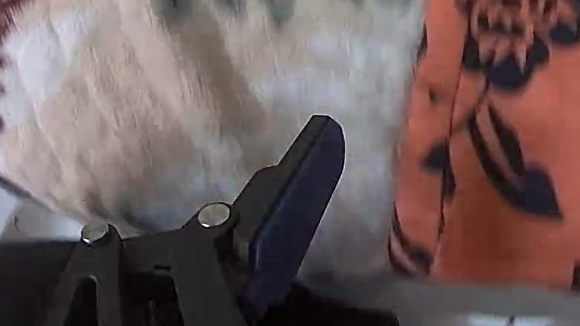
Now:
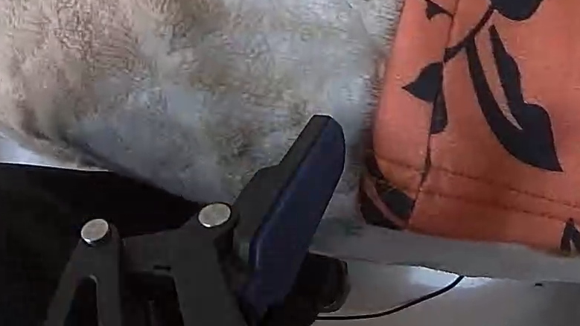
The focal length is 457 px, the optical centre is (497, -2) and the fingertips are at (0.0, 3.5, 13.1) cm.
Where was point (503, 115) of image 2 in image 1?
[506, 177]
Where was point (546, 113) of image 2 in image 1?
[545, 171]
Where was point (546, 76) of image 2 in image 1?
[543, 139]
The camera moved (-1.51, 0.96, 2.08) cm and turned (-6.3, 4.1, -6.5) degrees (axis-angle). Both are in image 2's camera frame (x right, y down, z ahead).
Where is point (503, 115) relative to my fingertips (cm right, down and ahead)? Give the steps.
In image 1: (506, 177)
Lens distortion: small
With the camera's turn undone = (506, 177) rotated by (6.3, -4.1, 6.5) degrees = (457, 120)
Parallax in x = 457 − 503 = -46 px
Pixels from centre = 457 − 497 = -40 px
Depth = (focal length × move right − pixels from centre × move ahead) / parallax = (457 × (-1.51) − (-40) × 2.08) / (-46) = (-690.07 − (-83.2)) / (-46) = -606.87 / (-46) = 13.2 cm
Right of the camera = (x − centre x) × depth / focal length = (503 − 497) × 13.2 / 457 = 0.2 cm
Down from the camera = (y − centre y) × depth / focal length = (115 − (-2)) × 13.2 / 457 = 3.4 cm
From the fingertips = (right, down, depth) − fingertips = (0.2, 3.4, 13.2) − (0.0, 3.5, 13.1) = (0.2, -0.1, 0.1) cm
Is that point where the fingertips would close? yes
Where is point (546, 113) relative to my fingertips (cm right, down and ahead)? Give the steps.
In image 1: (545, 171)
Lens distortion: small
With the camera's turn undone = (545, 171) rotated by (6.3, -4.1, 6.5) degrees = (495, 118)
Parallax in x = 495 − 546 = -51 px
Pixels from centre = 495 − 497 = -2 px
Depth = (focal length × move right − pixels from centre × move ahead) / parallax = (457 × (-1.51) − (-2) × 2.08) / (-51) = (-690.07 − (-4.16)) / (-51) = -685.91 / (-51) = 13.4 cm
Right of the camera = (x − centre x) × depth / focal length = (546 − 497) × 13.4 / 457 = 1.4 cm
Down from the camera = (y − centre y) × depth / focal length = (113 − (-2)) × 13.4 / 457 = 3.4 cm
From the fingertips = (right, down, depth) − fingertips = (1.4, 3.4, 13.4) − (0.0, 3.5, 13.1) = (1.4, -0.1, 0.3) cm
Is that point where the fingertips would close? yes
